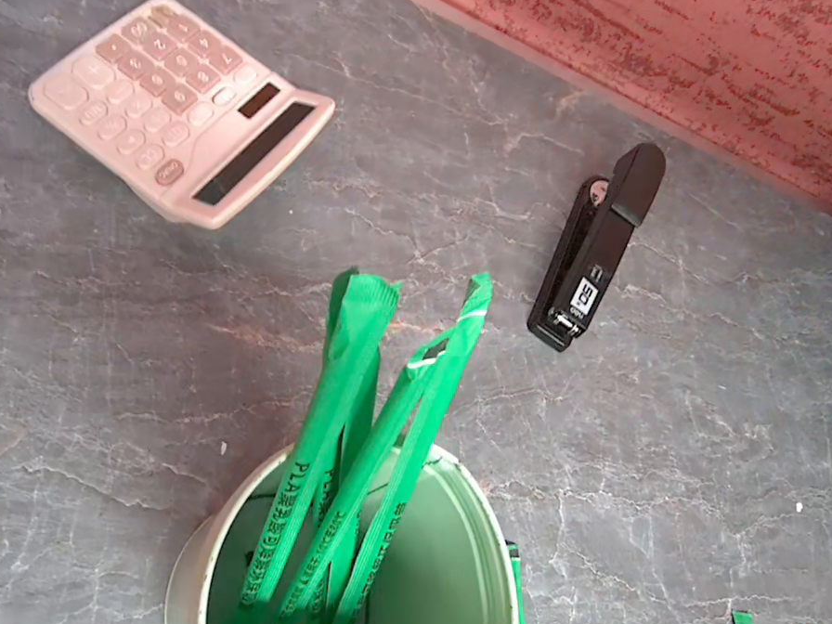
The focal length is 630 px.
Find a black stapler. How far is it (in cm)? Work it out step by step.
Position in the image: (611, 205)
Opposite edges: (541, 340), (642, 143)
Span in pixels = √((642 − 541)² + (340 − 143)²) = 221 px
Physical span ≈ 15.1 cm
Depth = focal length × physical span ÷ span in pixels = 630 × 15.1 ÷ 221 = 43.0 cm
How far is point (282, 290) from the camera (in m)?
0.385
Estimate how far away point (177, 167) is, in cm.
35.6
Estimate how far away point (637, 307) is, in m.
0.477
